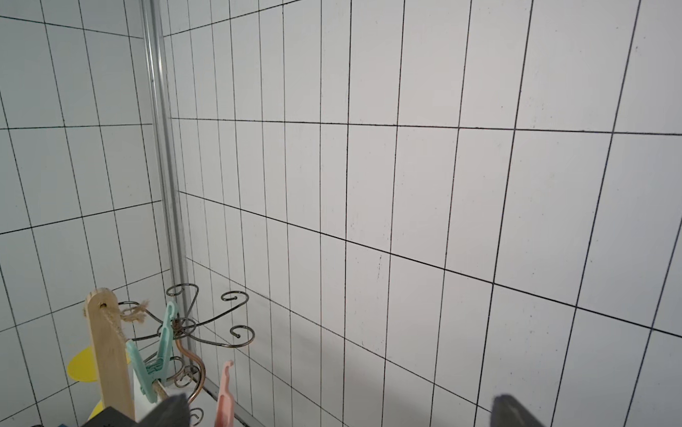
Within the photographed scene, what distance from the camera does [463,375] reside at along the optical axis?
0.439m

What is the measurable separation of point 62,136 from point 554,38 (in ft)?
2.663

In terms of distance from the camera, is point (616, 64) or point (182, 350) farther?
point (182, 350)

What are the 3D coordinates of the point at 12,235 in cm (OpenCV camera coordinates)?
(-60.1, 3.8, 62.4)

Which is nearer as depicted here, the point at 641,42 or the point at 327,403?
the point at 641,42

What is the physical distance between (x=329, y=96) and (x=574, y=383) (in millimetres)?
435

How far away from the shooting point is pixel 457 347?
17.19 inches

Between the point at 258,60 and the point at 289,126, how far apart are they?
12.1 centimetres

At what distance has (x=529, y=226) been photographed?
35.8 centimetres

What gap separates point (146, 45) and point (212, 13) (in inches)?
9.01

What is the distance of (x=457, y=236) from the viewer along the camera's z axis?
41.0 centimetres

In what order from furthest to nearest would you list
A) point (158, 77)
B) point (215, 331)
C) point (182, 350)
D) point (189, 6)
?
1. point (215, 331)
2. point (158, 77)
3. point (189, 6)
4. point (182, 350)

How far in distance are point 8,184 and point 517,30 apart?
32.37 inches

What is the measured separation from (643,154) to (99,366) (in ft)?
1.808

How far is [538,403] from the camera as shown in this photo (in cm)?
38.4

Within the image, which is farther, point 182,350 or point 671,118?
point 182,350

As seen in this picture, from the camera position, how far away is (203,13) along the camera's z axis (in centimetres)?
64.7

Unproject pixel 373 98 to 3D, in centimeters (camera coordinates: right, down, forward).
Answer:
(4.2, -14.0, 45.2)

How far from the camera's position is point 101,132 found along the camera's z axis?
714 millimetres

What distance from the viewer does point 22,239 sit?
0.637 meters

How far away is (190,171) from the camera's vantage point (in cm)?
78.0

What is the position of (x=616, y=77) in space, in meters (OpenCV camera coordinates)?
(0.236, -0.108, 0.296)

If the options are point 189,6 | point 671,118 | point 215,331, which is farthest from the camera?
point 215,331
